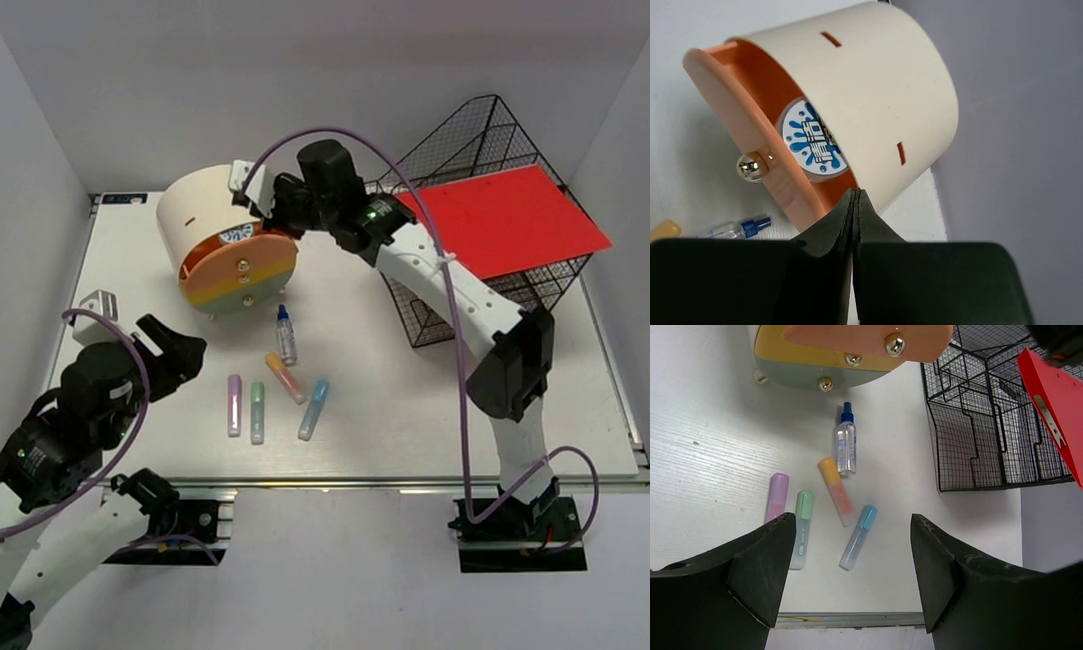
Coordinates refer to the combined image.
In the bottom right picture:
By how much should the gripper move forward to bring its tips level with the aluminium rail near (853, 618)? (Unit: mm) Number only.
31
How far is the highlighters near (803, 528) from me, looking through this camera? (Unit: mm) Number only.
401
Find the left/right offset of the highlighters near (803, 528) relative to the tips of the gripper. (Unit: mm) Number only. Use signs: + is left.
+82
